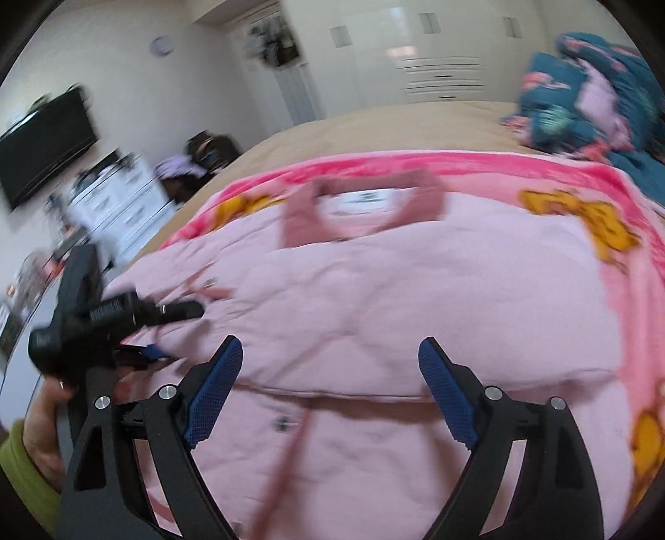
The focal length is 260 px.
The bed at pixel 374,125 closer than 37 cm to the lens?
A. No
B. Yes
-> A.
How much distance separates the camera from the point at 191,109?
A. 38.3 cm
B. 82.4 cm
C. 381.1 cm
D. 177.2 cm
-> D.
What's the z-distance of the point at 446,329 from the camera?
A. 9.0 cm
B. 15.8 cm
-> B.
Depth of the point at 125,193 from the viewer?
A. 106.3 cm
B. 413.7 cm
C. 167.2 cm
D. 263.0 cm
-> A.
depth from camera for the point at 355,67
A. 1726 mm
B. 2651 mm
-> A.
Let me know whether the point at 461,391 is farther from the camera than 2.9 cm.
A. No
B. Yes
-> B.
